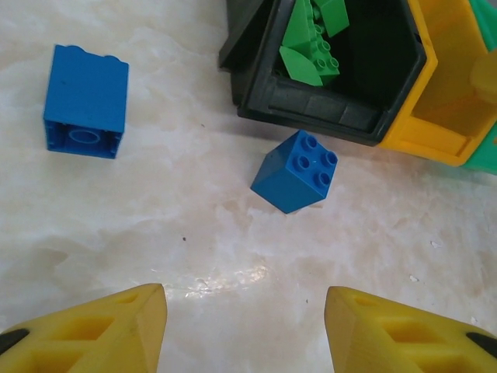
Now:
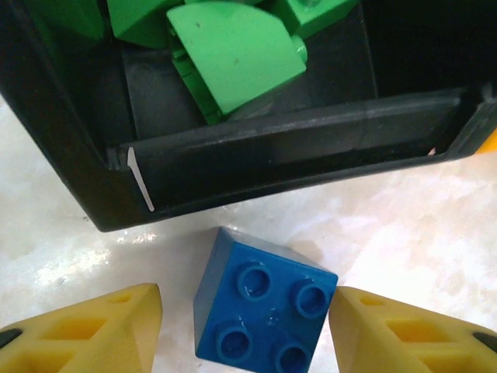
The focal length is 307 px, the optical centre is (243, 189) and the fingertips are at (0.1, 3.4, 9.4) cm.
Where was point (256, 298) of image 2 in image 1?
[313, 146]
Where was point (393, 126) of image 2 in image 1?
[354, 113]
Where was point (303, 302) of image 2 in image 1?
[328, 157]
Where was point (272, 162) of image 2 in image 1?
[307, 111]
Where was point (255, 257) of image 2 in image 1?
[310, 135]
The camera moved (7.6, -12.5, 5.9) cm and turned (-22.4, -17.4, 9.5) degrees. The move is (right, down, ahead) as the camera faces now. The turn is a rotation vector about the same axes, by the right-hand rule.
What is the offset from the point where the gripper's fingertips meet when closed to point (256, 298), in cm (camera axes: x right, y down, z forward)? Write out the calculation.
Match in image 1: (313, 146)
Lens distortion: small
With the camera's turn undone = (313, 146) rotated by (22.4, 17.4, -9.5) degrees = (422, -33)
Parallax in y = -33 - 298 = -331 px
Pixels from centre = -33 - 189 = -222 px
Depth = (focal length * move down - pixels from centre * move ahead) / parallax = (307 * (-12.5) - (-222) * 5.9) / (-331) = (-3837.5 - (-1309.8)) / (-331) = -2527.7 / (-331) = 7.6 cm
Right of the camera = (x - centre x) * depth / focal length = (256 - 243) * 7.6 / 307 = 0.3 cm
Down from the camera = (y - centre y) * depth / focal length = (298 - 189) * 7.6 / 307 = 2.7 cm
Offset = (right, down, depth) - fingertips = (0.3, 2.7, 7.6) - (0.1, 3.4, 9.4) = (0.2, -0.7, -1.8) cm
Between the fingers? maybe
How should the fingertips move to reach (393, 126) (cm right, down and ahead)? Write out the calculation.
Match in image 1: (354, 113)
Lens distortion: small
With the camera's turn undone = (354, 113) rotated by (22.4, 17.4, -9.5) degrees = (490, -110)
Parallax in y = -110 - 126 = -236 px
Pixels from centre = -110 - 189 = -299 px
Depth = (focal length * move down - pixels from centre * move ahead) / parallax = (307 * (-12.5) - (-299) * 5.9) / (-236) = (-3837.5 - (-1764.1)) / (-236) = -2073.4 / (-236) = 8.8 cm
Right of the camera = (x - centre x) * depth / focal length = (393 - 243) * 8.8 / 307 = 4.3 cm
Down from the camera = (y - centre y) * depth / focal length = (126 - 189) * 8.8 / 307 = -1.8 cm
Offset = (right, down, depth) - fingertips = (4.3, -1.8, 8.8) - (0.1, 3.4, 9.4) = (4.2, -5.2, -0.6) cm
Between the fingers? no
